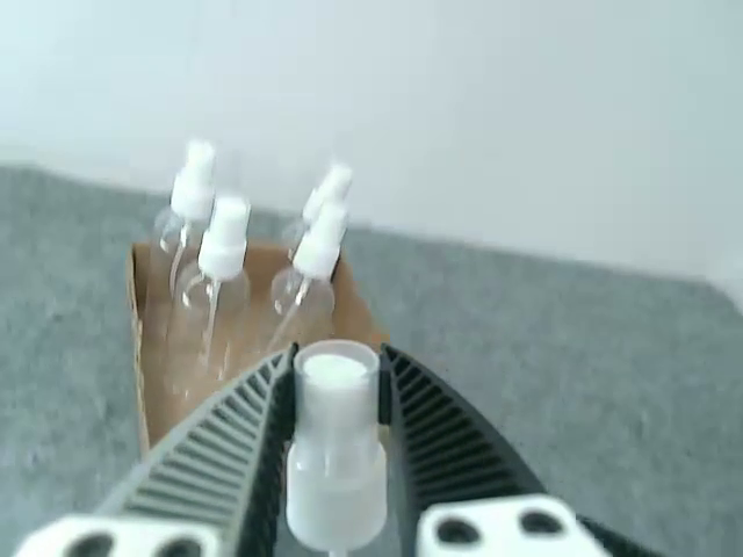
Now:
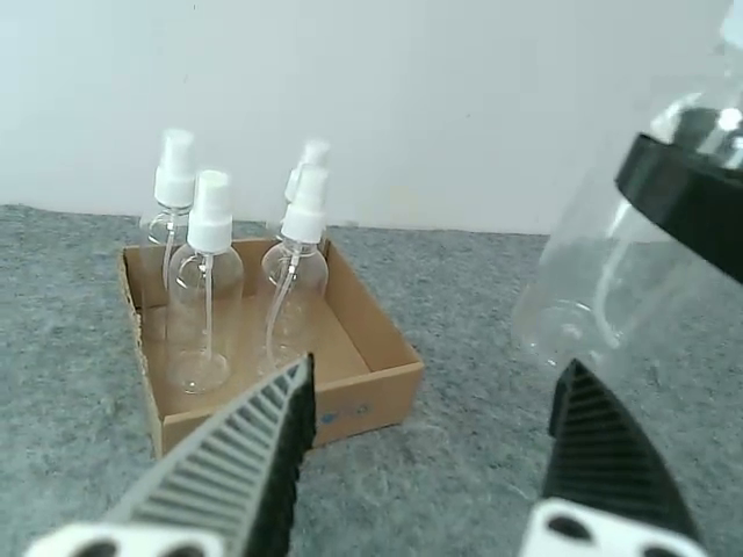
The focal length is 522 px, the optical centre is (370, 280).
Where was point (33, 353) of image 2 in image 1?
[31, 339]
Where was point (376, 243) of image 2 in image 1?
[385, 251]
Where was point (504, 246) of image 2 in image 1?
[512, 269]
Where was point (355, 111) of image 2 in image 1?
[384, 119]
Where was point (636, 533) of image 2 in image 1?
on the gripper
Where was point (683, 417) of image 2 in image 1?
[658, 476]
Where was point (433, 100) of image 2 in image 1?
[465, 117]
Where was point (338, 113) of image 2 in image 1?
[366, 118]
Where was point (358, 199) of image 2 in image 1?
[373, 204]
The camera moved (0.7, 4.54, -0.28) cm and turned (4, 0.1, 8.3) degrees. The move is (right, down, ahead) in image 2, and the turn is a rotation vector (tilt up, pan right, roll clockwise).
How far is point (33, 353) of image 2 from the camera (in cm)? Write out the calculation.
Same point in image 1: (31, 339)
Lens distortion: small
Corrected for the turn = (31, 339) rotated by (-4, -0.1, -8.3) degrees = (40, 426)
Shift in y = 426 − 353 = 73 px
Pixels from centre = 426 − 280 = 146 px
Depth = (focal length × move down − pixels from centre × move ahead) / shift = (522 × 4.54 − 146 × (-0.28)) / 73 = (2369.88 − (-40.88)) / 73 = 2410.76 / 73 = 33.0 cm
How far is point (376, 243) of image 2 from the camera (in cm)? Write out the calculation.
Same point in image 1: (385, 251)
Lens distortion: small
Corrected for the turn = (385, 251) rotated by (-4, -0.1, -8.3) degrees = (382, 286)
Shift in y = 286 − 243 = 43 px
Pixels from centre = 286 − 280 = 6 px
Depth = (focal length × move down − pixels from centre × move ahead) / shift = (522 × 4.54 − 6 × (-0.28)) / 43 = (2369.88 − (-1.68)) / 43 = 2371.56 / 43 = 55.2 cm
